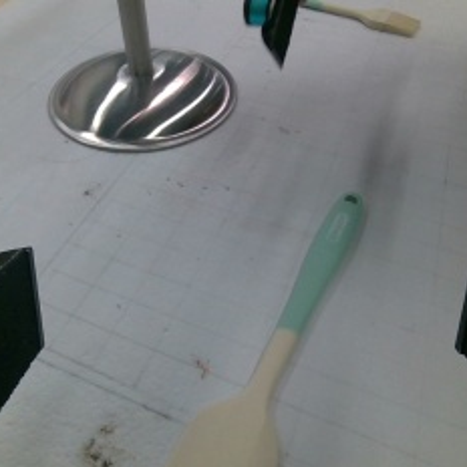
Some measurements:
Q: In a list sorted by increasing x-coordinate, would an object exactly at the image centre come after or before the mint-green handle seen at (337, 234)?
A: before
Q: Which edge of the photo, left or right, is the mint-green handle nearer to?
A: right
